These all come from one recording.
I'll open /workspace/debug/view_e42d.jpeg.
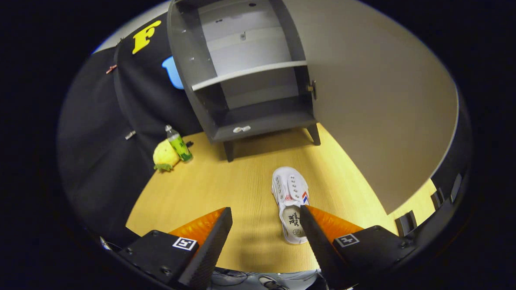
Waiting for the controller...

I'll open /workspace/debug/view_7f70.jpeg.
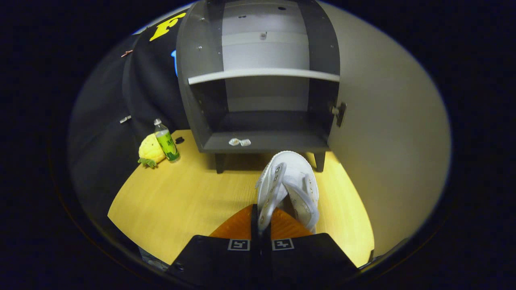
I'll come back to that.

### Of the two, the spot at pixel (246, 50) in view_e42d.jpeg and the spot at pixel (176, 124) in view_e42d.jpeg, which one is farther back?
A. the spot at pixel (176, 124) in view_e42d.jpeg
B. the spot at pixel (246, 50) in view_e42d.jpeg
A

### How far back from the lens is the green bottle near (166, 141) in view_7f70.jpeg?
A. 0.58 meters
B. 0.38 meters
B

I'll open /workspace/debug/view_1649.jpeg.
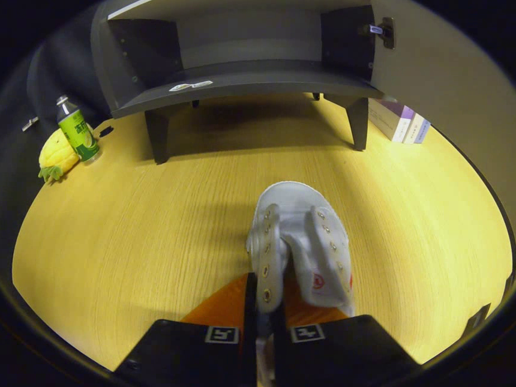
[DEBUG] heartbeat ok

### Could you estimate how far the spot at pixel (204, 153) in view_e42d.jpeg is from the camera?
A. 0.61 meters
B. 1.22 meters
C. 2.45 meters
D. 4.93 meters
A

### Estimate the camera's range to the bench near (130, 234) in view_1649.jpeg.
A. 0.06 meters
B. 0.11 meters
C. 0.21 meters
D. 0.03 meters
C

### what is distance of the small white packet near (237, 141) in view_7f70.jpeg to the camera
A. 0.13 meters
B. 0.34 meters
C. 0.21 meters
B

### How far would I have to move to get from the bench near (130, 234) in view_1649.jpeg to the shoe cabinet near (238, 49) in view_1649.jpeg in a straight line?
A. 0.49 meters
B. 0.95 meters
A

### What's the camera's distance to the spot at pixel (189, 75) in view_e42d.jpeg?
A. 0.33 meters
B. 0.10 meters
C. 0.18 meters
A

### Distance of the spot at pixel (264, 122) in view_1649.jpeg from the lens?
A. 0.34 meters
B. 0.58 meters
A

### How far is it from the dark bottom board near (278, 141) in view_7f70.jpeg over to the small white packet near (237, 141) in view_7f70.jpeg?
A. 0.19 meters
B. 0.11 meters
B

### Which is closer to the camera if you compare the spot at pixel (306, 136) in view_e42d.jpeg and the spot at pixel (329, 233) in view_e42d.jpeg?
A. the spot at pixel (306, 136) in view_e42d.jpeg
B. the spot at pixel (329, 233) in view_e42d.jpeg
B

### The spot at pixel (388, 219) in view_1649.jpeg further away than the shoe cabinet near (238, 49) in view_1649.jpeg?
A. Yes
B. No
B

